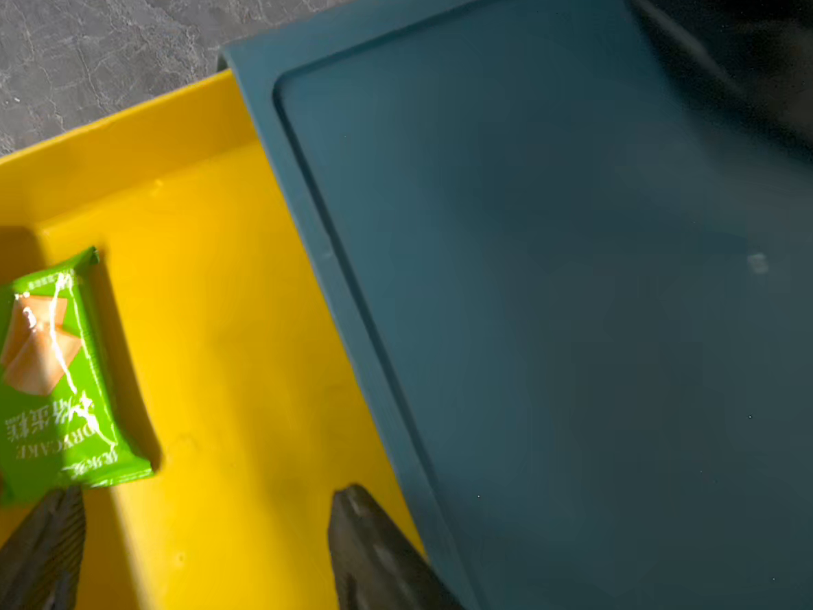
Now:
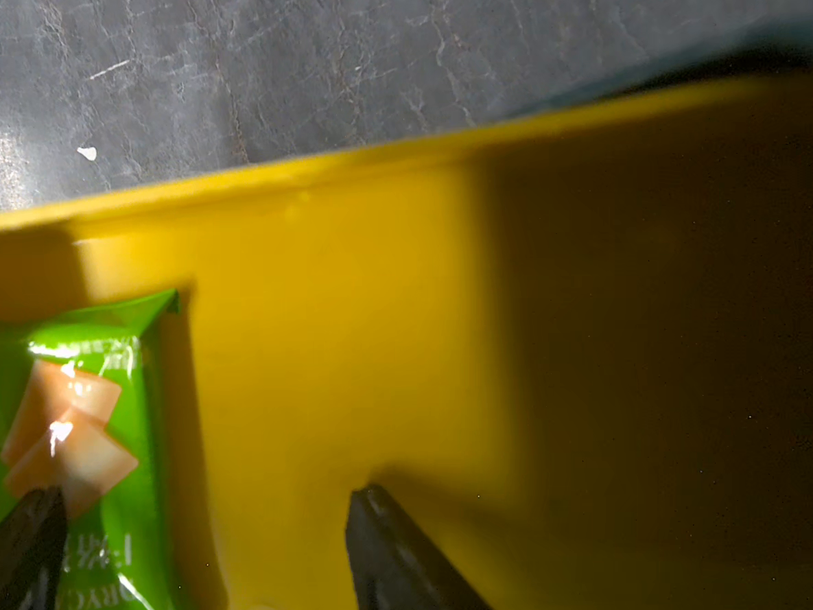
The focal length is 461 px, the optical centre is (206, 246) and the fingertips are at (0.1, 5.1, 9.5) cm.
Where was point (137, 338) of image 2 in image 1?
[73, 270]
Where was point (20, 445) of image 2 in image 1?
[12, 351]
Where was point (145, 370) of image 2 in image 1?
[80, 286]
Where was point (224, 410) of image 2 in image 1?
[135, 315]
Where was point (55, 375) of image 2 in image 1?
[28, 303]
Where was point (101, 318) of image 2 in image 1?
[45, 268]
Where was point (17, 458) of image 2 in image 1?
[11, 360]
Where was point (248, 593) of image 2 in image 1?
[171, 432]
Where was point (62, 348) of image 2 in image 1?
[30, 285]
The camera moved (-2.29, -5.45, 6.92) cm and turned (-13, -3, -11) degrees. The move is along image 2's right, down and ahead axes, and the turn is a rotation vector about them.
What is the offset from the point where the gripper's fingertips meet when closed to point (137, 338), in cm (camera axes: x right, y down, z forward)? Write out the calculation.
Match in image 1: (73, 270)
Lens distortion: small
With the camera's turn undone = (73, 270) rotated by (13, 3, 11) degrees = (104, 142)
Disparity in y = 142 − 338 = -196 px
Pixels from centre = 142 − 246 = -104 px
Depth = (focal length × move down − pixels from centre × move ahead) ÷ disparity = (461 × (-5.45) − (-104) × 6.92) ÷ (-196) = (-2512.45 − (-719.68)) ÷ (-196) = -1792.77 ÷ (-196) = 9.1 cm
Right of the camera = (x − centre x) × depth ÷ focal length = (137 − 206) × 9.1 ÷ 461 = -1.4 cm
Down from the camera = (y − centre y) × depth ÷ focal length = (338 − 246) × 9.1 ÷ 461 = 1.8 cm
From the fingertips = (right, down, depth) − fingertips = (-1.4, 1.8, 9.1) − (0.1, 5.1, 9.5) = (-1.5, -3.3, -0.4) cm
Is that point where the fingertips would close? no
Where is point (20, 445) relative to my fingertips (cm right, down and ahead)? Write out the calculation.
Match in image 1: (12, 351)
Lens distortion: small
With the camera's turn undone = (12, 351) rotated by (13, 3, 11) degrees = (37, 209)
Disparity in y = 209 − 445 = -236 px
Pixels from centre = 209 − 246 = -37 px
Depth = (focal length × move down − pixels from centre × move ahead) ÷ disparity = (461 × (-5.45) − (-37) × 6.92) ÷ (-236) = (-2512.45 − (-256.04)) ÷ (-236) = -2256.41 ÷ (-236) = 9.6 cm
Right of the camera ≈ -3.8 cm
Down from the camera ≈ 3.8 cm
From the fingertips = (right, down, depth) − fingertips = (-3.8, 3.8, 9.6) − (0.1, 5.1, 9.5) = (-3.9, -1.3, 0.1) cm
Is that point where the fingertips would close? maybe
